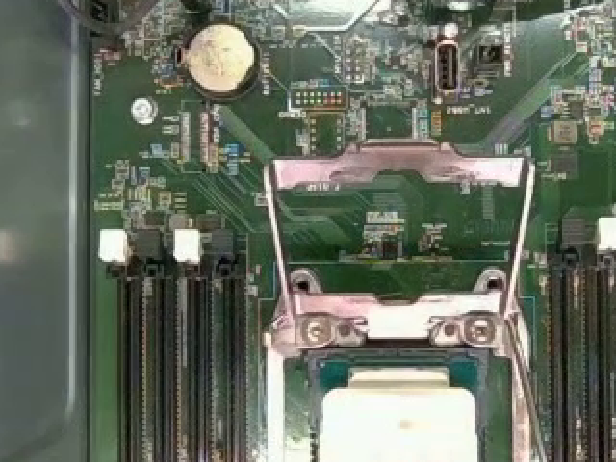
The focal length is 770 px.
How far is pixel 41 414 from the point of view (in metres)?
0.205

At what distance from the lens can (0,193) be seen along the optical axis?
18.5cm

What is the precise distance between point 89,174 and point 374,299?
92 millimetres

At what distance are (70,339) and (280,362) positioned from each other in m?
0.060

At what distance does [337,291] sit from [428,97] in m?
0.063

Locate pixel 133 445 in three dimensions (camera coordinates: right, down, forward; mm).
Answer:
(-50, 61, 224)

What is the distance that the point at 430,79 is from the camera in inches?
8.72

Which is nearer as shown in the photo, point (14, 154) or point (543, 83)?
point (14, 154)

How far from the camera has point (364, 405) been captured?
0.214 m

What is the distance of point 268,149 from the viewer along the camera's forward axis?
0.226 metres

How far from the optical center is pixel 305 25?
0.225 m

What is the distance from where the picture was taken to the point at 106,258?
21.2 cm

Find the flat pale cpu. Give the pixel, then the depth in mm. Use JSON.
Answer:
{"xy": [399, 436], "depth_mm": 213}

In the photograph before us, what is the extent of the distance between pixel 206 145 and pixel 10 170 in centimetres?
5.8

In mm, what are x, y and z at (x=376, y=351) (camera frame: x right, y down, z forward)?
(20, 34, 217)

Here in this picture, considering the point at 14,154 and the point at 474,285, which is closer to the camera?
the point at 14,154

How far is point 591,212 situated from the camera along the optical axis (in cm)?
21.6
